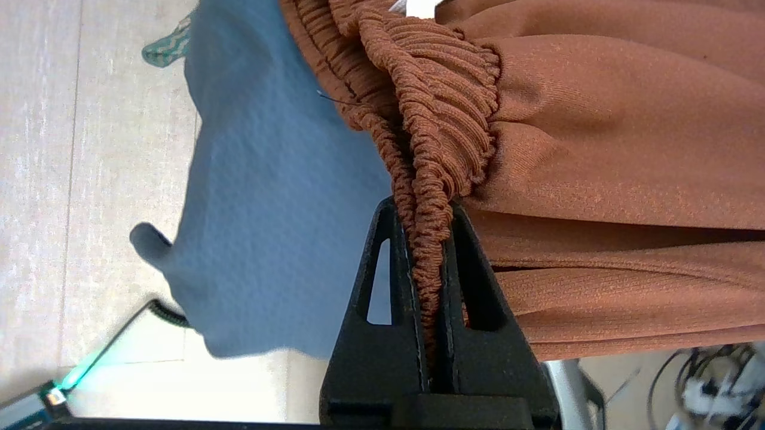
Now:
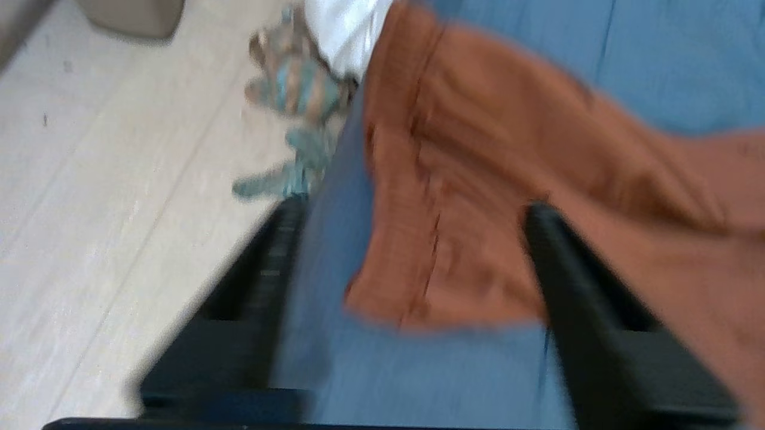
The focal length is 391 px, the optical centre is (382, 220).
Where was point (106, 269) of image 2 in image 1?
[43, 177]
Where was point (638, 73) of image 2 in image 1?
out of view
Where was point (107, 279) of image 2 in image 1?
[49, 187]
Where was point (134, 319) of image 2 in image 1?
[97, 219]
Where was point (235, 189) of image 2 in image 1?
[147, 58]
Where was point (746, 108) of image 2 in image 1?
out of view
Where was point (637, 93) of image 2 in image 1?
out of view
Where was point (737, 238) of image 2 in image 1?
out of view
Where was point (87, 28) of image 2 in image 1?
out of view
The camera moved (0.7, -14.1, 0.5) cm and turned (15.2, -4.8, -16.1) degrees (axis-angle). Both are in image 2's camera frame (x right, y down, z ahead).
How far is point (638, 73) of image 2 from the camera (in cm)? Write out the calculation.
Match in image 1: out of view, so can't triangulate
Depth by eye ≈ 39.0 cm
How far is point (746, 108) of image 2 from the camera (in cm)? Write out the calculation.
Match in image 1: out of view, so can't triangulate
Depth by eye ≈ 40.6 cm
